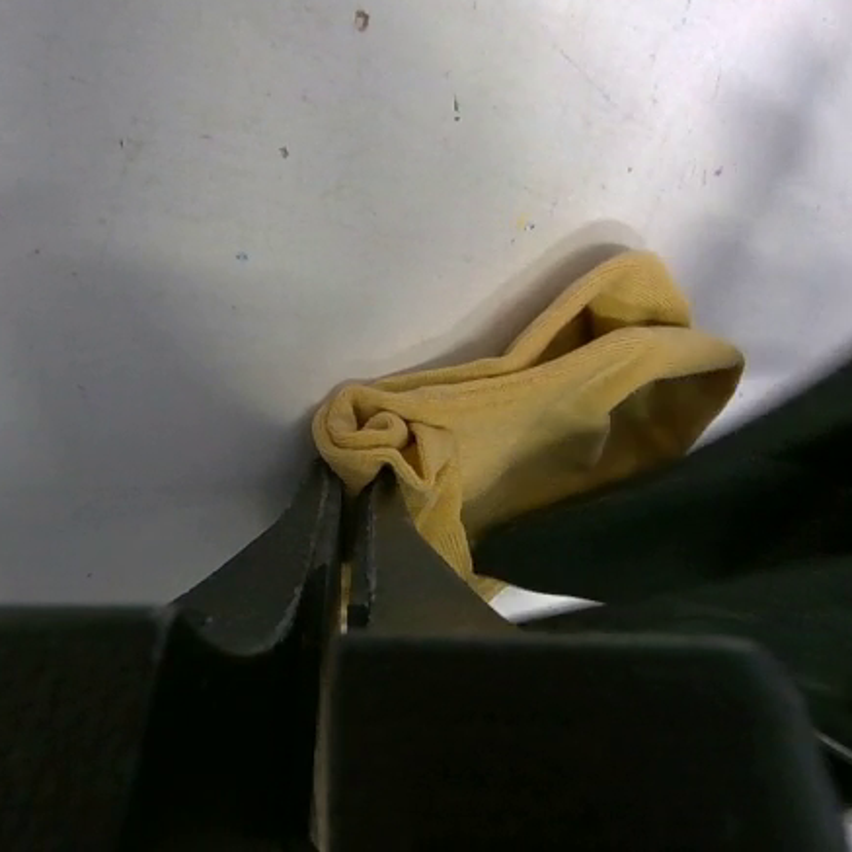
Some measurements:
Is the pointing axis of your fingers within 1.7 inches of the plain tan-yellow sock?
No
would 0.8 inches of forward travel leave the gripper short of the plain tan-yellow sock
Yes
